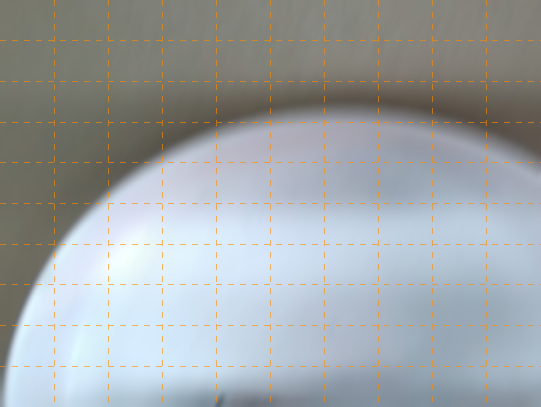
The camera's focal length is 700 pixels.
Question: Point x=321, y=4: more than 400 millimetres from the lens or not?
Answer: No

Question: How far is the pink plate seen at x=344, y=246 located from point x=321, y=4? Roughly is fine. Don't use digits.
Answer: Sixty-four millimetres

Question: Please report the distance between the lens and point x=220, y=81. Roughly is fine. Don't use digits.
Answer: One hundred eighty-nine millimetres

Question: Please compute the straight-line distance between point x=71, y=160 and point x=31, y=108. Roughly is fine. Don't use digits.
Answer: Seventeen millimetres

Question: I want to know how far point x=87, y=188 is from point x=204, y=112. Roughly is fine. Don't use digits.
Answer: Forty millimetres

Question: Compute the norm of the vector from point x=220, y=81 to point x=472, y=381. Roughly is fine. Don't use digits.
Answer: One hundred nine millimetres

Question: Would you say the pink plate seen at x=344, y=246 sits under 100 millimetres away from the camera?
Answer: No

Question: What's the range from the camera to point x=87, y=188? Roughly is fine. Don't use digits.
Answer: Two hundred millimetres

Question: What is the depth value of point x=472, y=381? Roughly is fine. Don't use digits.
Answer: One hundred ninety-two millimetres

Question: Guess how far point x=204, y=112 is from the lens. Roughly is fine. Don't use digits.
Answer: One hundred ninety-one millimetres

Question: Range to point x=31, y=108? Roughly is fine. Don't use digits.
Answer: One hundred ninety-eight millimetres

